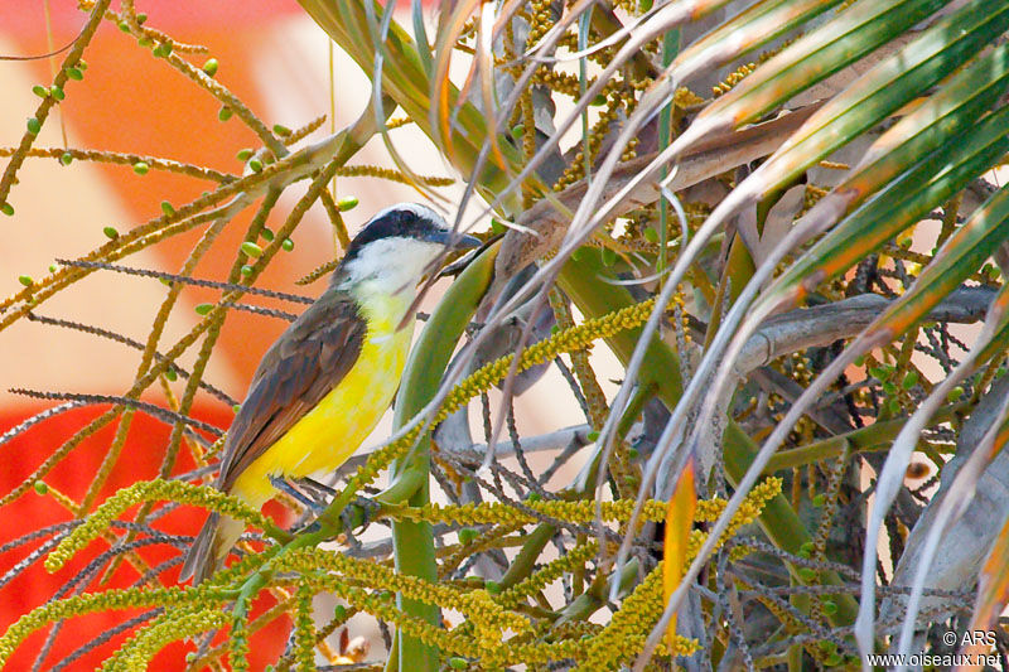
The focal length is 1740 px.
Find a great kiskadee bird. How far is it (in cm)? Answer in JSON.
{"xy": [328, 373], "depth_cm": 78.5}
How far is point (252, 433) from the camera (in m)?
0.770
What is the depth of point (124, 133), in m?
1.095
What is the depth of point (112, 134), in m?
1.092
